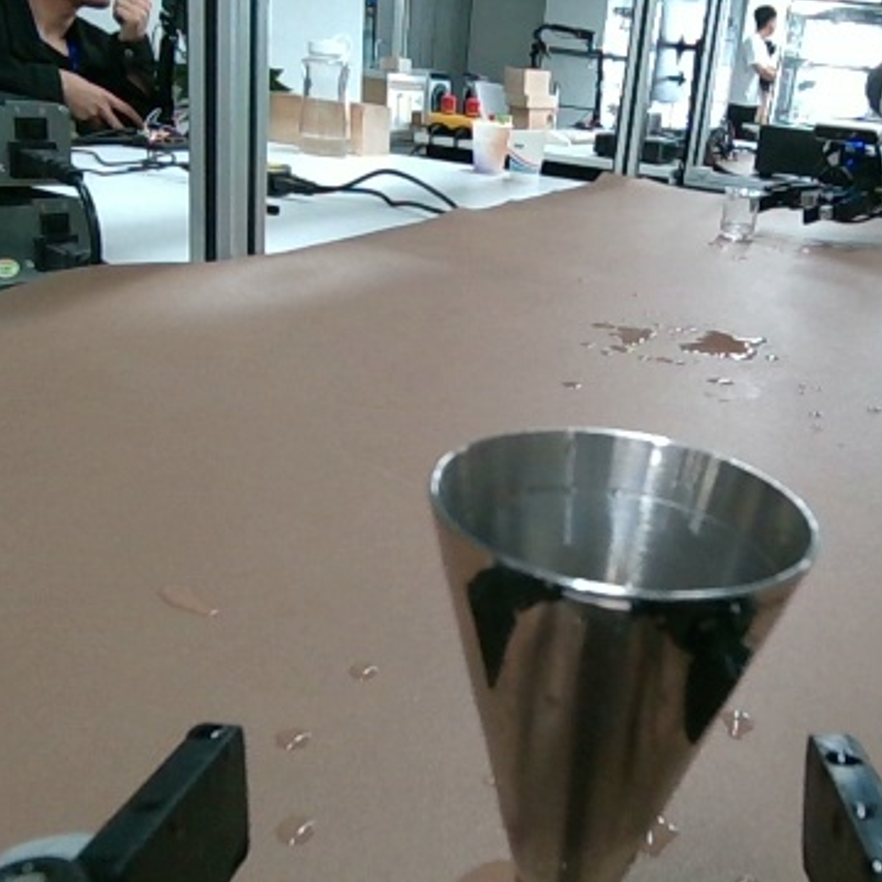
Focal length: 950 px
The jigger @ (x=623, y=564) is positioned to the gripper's right.
